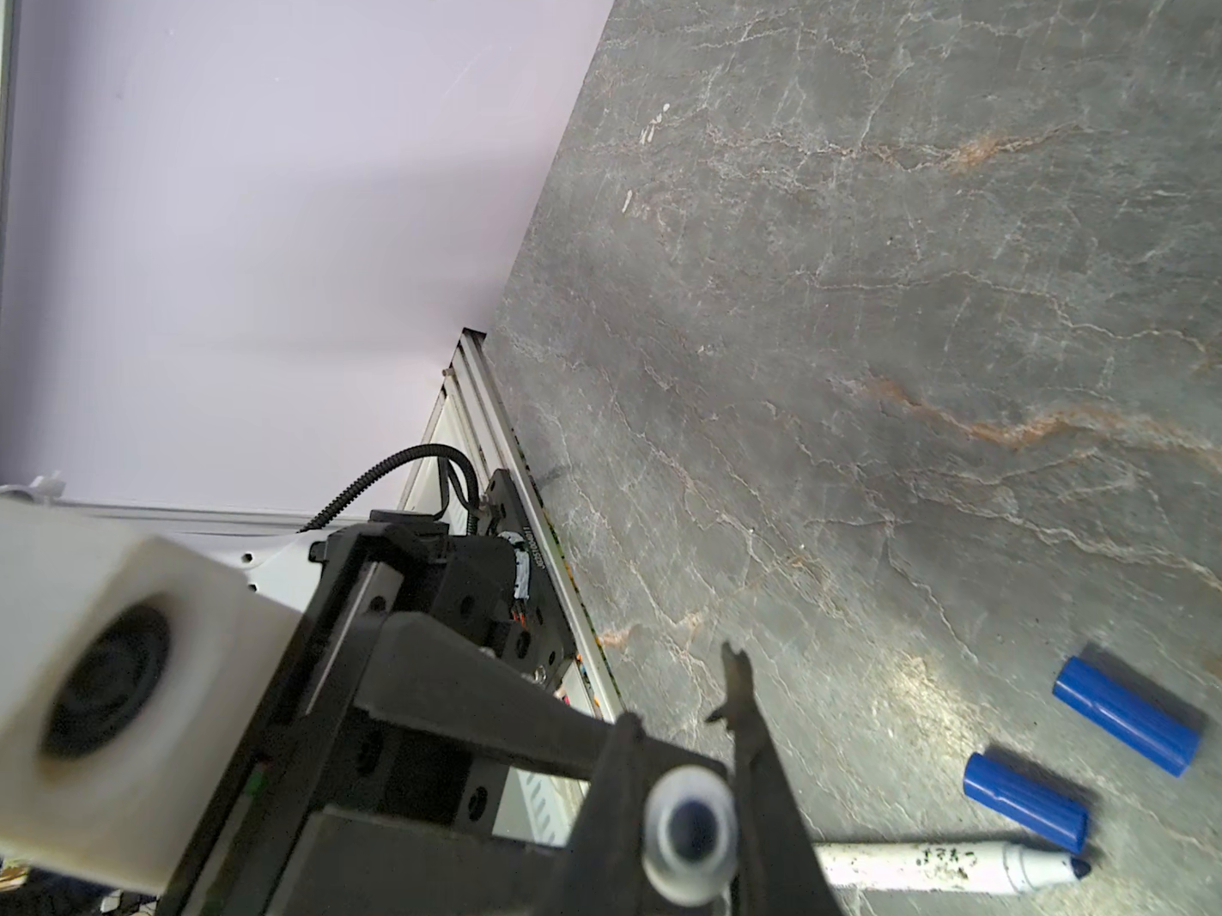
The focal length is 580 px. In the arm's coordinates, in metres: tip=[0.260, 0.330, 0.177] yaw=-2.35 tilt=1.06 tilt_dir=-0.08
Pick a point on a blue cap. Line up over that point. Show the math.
Blue cap: at (996, 786)
Going straight down, the gripper lands at: (1037, 656)
Gap right in the image ~ -0.014 m
Gap up in the image ~ -0.038 m
Image right, in the arm's axes = (cos(yaw), sin(yaw)) = (cos(-2.35), sin(-2.35)) = (-0.703, -0.711)
Image up, in the arm's axes = (-sin(yaw), cos(yaw)) = (0.711, -0.703)
Move = gap right * image right + gap up * image up = -0.014 * (-0.703, -0.711) + (-0.038) * (0.711, -0.703) = (-0.017, 0.037) m
Goal = tip + move = (0.260, 0.330) + (-0.017, 0.037) = (0.243, 0.367) m
Length of the move = sqrt((-0.017)**2 + 0.037**2) = 0.041 m
Lined up to begin with (within 0.02 m)? 0.041 >= 0.02, so no
